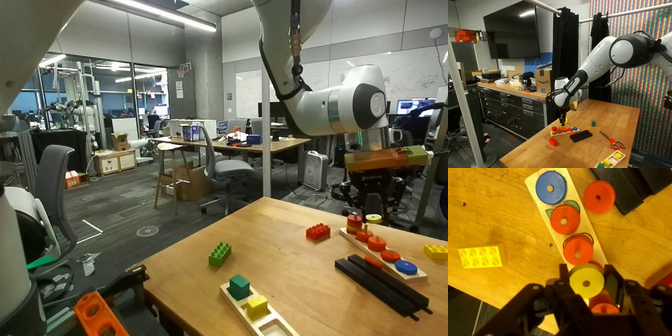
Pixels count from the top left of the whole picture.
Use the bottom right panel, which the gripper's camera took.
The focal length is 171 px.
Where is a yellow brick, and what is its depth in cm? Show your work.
Location: (481, 256)
Endpoints: (460, 257), (505, 254)
Span in pixels = sqrt((505 - 460)**2 + (257 - 254)**2) = 45 px
Physical span ~ 6.6 cm
Depth = focal length * physical span / span in pixels = 171 * 6.6 / 45 = 25.1 cm
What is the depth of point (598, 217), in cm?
22.4
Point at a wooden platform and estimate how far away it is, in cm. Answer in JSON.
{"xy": [545, 206], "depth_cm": 22.1}
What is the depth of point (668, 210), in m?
0.208
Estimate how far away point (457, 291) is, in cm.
49.9
